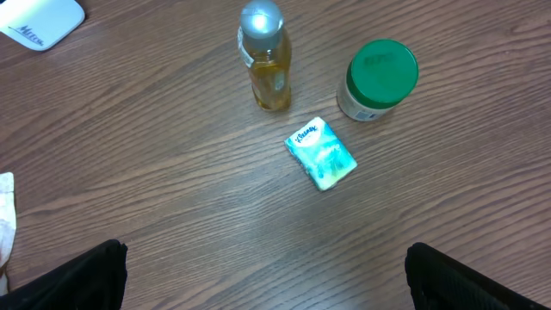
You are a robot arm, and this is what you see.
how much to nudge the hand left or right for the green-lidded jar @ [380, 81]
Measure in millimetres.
102 right
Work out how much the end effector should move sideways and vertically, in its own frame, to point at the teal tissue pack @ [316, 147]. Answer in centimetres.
4.8 right and 5.5 down
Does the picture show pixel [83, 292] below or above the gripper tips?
below
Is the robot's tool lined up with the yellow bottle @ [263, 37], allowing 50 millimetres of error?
no
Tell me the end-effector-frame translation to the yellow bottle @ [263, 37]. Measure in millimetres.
8 left, 64 up and 147 forward
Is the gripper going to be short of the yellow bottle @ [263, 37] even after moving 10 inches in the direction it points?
no
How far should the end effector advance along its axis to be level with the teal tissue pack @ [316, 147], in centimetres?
22.4
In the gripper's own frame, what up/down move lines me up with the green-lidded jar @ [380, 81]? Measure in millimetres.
23 up
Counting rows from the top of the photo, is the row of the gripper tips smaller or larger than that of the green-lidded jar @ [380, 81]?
larger
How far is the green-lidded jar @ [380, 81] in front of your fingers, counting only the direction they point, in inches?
8.0
